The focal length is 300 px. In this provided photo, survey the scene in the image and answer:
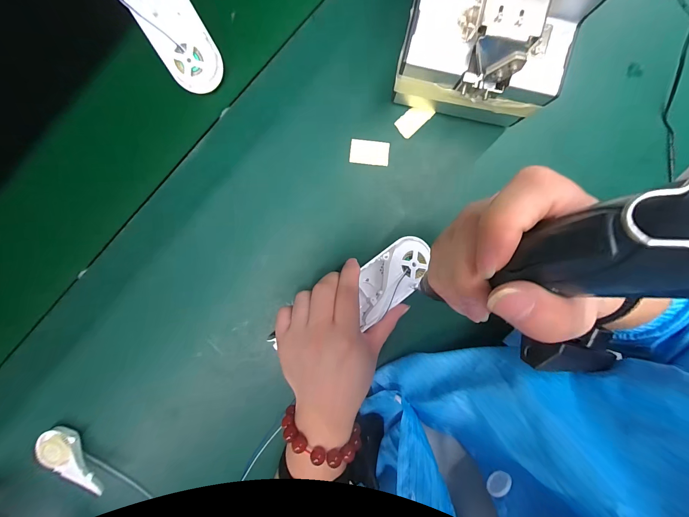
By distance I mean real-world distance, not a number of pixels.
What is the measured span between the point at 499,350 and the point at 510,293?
0.620ft

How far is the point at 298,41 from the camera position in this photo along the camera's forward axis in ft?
1.033

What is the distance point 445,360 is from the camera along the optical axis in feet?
0.999

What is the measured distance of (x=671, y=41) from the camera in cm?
28.1

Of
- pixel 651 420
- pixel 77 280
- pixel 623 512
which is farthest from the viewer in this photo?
pixel 77 280

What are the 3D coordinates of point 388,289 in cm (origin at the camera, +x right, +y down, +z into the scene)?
(4.5, 3.1, 30.4)

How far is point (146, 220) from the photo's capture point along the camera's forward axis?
33.2 centimetres

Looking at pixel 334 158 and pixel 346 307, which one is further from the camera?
pixel 334 158

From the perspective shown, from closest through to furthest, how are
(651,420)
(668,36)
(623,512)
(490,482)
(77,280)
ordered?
(623,512)
(651,420)
(490,482)
(668,36)
(77,280)

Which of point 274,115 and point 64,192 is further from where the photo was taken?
point 274,115

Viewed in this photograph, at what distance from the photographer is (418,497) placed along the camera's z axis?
221 mm

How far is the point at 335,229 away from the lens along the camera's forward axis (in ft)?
1.106

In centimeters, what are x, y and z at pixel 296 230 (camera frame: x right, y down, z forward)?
(-5.4, -3.2, 34.4)

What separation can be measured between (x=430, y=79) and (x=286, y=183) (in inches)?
6.84

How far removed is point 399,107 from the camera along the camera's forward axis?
313mm

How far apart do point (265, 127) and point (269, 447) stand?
372 millimetres

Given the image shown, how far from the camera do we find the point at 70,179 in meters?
0.262

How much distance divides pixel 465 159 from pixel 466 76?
0.096 m

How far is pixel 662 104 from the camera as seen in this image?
0.999 feet

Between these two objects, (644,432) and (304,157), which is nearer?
(644,432)

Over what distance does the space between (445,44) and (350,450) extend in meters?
0.355

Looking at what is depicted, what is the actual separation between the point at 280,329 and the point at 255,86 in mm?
253

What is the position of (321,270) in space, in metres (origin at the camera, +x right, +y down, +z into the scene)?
(-0.026, 0.013, 0.341)
